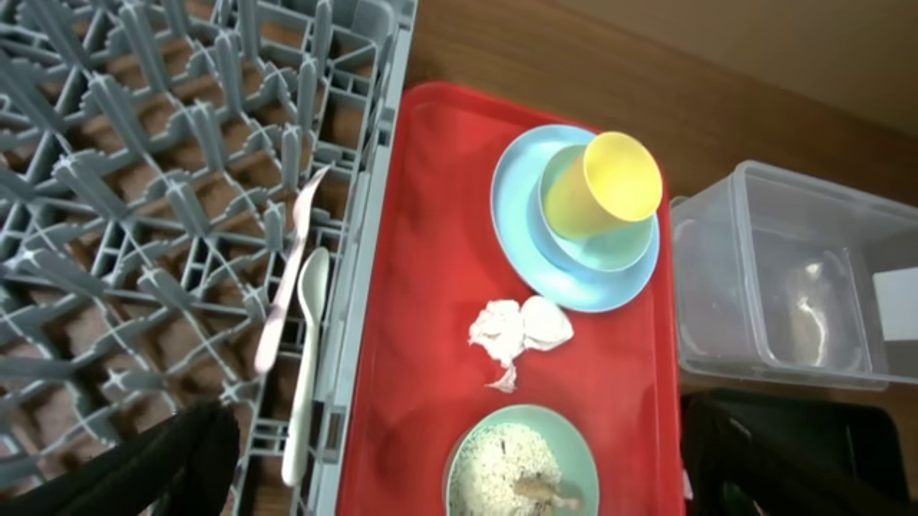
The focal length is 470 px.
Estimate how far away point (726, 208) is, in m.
0.418
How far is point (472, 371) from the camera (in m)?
0.382
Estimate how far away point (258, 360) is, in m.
0.311
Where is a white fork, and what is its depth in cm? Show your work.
Position in the image: (287, 273)
Edges: (258, 374), (313, 177)
Size in pixels = √((313 − 258)² + (374 − 177)²) = 205 px
Real size ≈ 14.9 cm
Depth = focal length × real size / size in pixels = 470 × 14.9 / 205 = 34.2 cm
